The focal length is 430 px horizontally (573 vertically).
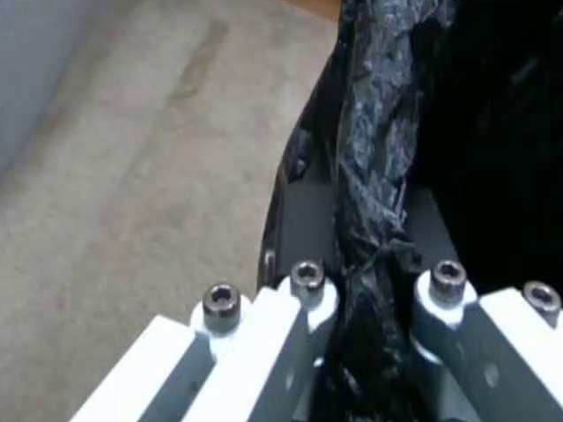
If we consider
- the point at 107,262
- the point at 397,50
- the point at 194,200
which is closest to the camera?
the point at 397,50

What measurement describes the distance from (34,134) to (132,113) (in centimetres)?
13.9

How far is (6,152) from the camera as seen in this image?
1.841 feet

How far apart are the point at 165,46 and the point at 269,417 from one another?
842 millimetres

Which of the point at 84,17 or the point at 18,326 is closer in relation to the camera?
the point at 18,326

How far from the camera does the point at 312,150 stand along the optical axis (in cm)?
12.9

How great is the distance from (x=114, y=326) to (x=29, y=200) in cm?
18.0

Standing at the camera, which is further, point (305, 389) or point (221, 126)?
point (221, 126)

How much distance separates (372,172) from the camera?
0.100 metres

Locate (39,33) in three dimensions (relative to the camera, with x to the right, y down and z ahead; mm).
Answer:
(-315, -175, 573)

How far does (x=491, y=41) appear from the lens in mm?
159

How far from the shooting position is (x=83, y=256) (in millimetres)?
530

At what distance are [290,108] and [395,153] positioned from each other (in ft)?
2.420

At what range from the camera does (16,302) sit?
47.8cm

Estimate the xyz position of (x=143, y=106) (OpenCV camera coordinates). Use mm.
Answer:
(-224, -130, 717)

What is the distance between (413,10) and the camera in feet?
0.369

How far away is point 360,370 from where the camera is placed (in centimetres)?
8.9

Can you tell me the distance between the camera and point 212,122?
741 millimetres

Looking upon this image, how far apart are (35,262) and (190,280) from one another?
0.566 feet

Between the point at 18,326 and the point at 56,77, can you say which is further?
the point at 56,77

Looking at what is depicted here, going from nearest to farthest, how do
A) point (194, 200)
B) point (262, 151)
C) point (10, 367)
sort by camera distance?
point (10, 367), point (194, 200), point (262, 151)

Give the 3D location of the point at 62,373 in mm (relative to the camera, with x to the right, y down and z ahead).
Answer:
(-215, 120, 449)

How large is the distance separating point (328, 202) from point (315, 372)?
0.034 meters
